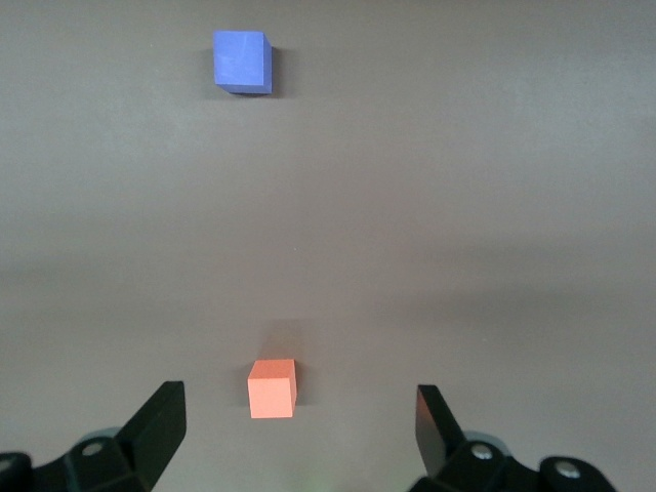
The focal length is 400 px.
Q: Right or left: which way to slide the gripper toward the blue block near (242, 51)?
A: left
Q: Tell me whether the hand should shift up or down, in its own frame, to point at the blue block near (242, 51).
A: up
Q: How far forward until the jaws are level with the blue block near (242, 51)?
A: 33.7 cm
